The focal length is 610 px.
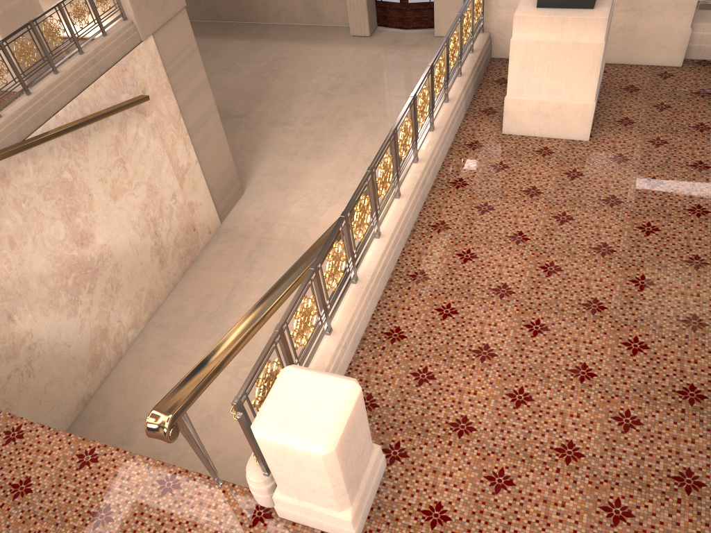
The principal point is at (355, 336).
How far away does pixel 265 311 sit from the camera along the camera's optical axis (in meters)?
3.36

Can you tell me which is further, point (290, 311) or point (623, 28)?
point (623, 28)

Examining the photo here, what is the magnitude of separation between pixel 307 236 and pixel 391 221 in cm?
523

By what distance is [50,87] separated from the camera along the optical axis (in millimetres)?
6347

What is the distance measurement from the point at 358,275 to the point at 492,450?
4.52ft

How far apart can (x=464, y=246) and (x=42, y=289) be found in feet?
15.8

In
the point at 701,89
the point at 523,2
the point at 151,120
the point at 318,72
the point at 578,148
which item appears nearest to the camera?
the point at 523,2

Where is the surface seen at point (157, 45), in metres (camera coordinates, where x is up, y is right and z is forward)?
(3.65, -2.47, 7.66)

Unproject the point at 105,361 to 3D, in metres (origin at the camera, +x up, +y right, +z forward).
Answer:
(-0.32, -3.21, 7.85)

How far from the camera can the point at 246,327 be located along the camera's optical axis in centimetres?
324

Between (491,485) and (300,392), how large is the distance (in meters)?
1.17

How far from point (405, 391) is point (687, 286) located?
1.92 metres

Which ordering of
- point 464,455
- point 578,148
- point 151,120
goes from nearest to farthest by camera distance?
point 464,455, point 578,148, point 151,120

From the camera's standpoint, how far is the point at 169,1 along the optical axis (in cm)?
767

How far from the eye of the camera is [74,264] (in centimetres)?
706

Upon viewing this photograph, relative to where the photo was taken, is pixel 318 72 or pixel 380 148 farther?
pixel 318 72

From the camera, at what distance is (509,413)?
340 cm

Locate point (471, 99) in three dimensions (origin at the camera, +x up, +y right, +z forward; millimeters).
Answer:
(2161, 1053, 5574)

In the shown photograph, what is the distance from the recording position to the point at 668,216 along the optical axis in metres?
4.28

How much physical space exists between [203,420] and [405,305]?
13.4 ft

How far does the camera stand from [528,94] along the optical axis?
192 inches

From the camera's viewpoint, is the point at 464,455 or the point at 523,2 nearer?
the point at 464,455

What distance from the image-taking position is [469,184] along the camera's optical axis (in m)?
4.79
